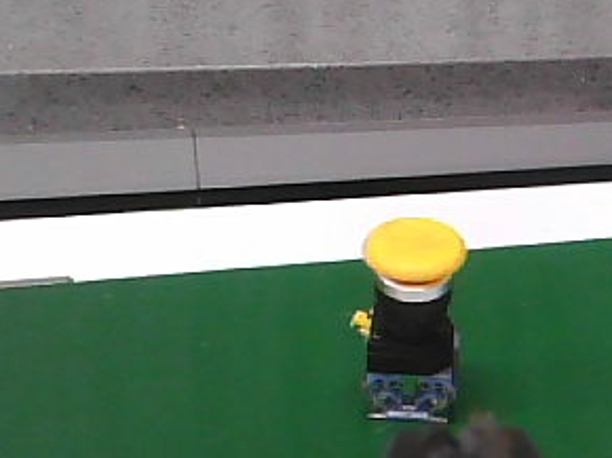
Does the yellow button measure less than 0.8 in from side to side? no
